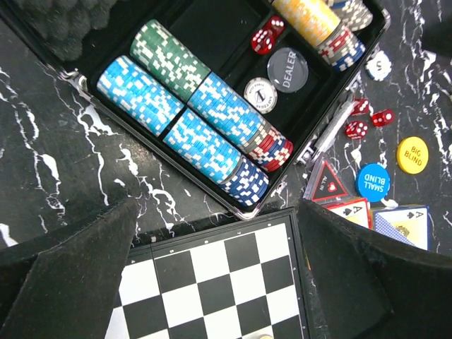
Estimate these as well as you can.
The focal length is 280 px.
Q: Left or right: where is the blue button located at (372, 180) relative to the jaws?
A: right
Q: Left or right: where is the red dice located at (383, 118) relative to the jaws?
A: right
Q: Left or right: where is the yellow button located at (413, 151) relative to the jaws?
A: right
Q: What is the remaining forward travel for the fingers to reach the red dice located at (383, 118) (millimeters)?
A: approximately 191 millimeters
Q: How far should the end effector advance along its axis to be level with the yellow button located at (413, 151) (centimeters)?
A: approximately 17.9 centimeters
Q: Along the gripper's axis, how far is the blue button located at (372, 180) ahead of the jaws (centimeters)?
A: approximately 13.7 centimeters
